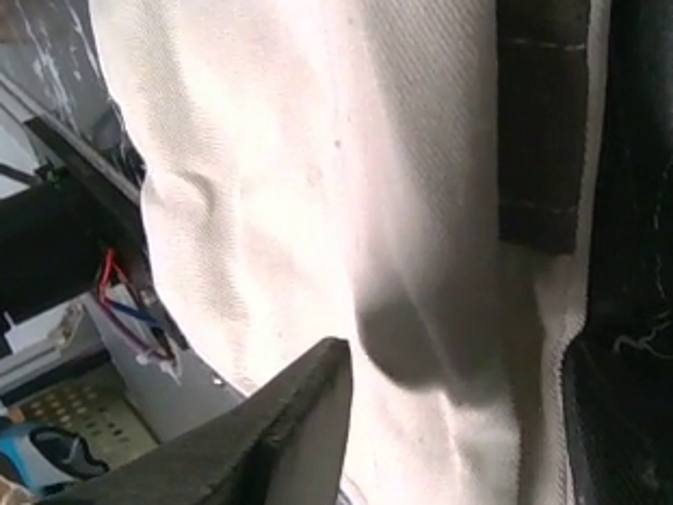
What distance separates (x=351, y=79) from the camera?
5.00 inches

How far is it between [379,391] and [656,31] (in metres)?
0.09

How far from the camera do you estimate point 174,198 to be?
226mm

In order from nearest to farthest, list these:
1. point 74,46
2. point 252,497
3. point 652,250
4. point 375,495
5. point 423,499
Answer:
1. point 252,497
2. point 652,250
3. point 423,499
4. point 375,495
5. point 74,46

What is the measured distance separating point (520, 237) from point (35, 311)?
0.38 meters

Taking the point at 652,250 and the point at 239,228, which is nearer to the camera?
the point at 652,250

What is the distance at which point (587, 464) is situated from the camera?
0.13 meters

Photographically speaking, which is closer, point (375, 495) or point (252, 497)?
point (252, 497)

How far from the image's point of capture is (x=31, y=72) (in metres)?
0.50

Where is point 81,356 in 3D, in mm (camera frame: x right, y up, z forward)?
(-231, -96, 829)

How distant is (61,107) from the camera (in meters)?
0.47

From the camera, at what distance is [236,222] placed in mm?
214

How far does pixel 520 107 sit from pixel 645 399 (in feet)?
0.15

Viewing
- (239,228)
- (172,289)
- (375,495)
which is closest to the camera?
(375,495)

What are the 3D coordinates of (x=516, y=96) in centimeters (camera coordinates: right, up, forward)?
(2.7, 2.3, 12.4)

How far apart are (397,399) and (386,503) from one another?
0.113ft

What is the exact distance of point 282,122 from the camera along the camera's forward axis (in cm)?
17.9

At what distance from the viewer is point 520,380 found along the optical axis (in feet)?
0.47

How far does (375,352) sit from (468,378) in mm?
20

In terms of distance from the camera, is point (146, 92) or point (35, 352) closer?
point (146, 92)

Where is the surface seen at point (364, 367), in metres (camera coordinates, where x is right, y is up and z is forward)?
(0.006, -0.022, 0.165)

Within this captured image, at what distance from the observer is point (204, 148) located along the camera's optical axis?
21.4 centimetres

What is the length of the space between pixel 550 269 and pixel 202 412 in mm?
417
